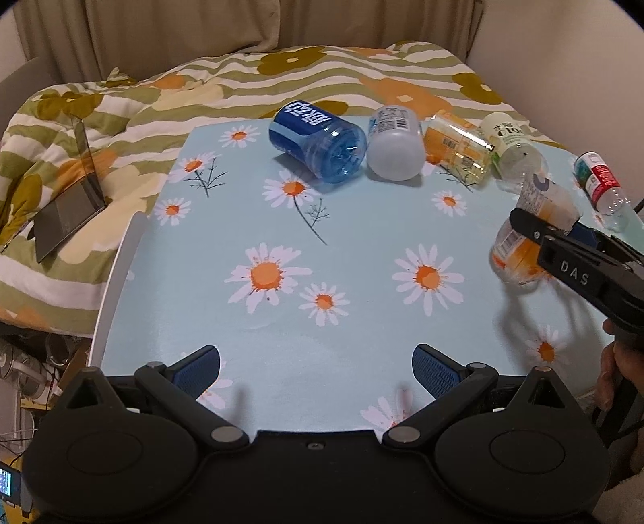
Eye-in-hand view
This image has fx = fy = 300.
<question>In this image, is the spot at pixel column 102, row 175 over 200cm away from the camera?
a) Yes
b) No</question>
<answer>b</answer>
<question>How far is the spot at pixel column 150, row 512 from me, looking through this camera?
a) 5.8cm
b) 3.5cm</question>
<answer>b</answer>
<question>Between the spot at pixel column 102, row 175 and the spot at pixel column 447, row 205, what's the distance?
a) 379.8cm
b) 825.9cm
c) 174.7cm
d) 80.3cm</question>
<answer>d</answer>
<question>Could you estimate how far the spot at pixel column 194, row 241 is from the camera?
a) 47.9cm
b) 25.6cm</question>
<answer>b</answer>
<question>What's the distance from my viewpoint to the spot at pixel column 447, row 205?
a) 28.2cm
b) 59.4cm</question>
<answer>a</answer>
